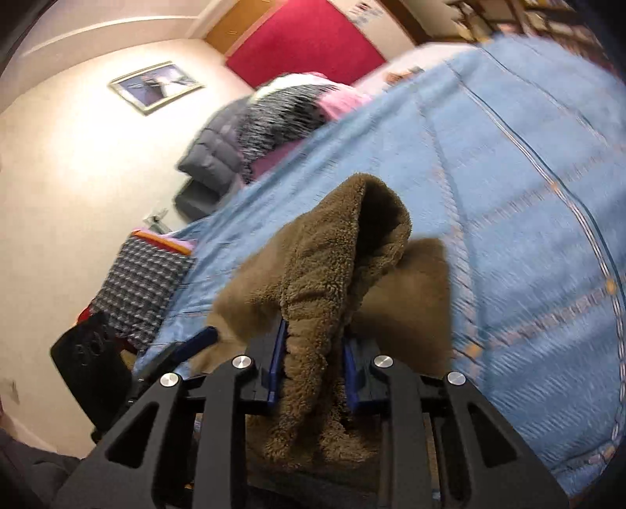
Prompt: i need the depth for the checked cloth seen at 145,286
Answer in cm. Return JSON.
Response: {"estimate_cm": 79.2}

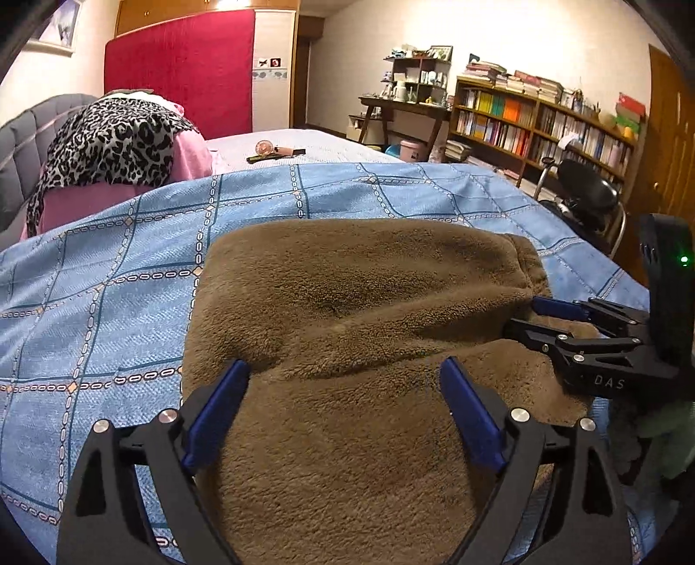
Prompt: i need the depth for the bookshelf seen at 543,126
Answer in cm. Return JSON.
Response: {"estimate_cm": 128.6}

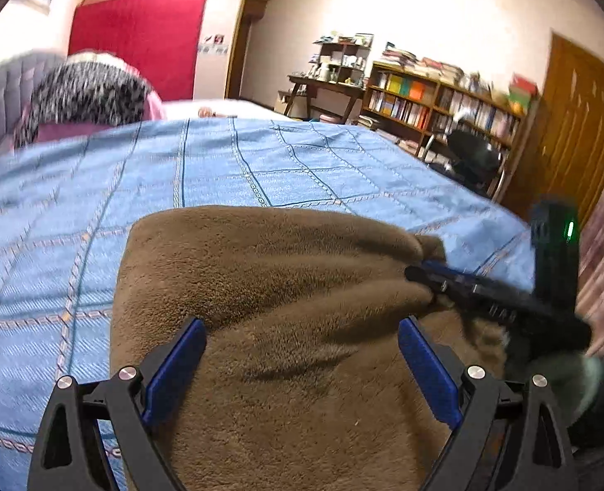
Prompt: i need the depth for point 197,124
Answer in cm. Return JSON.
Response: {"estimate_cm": 59.1}

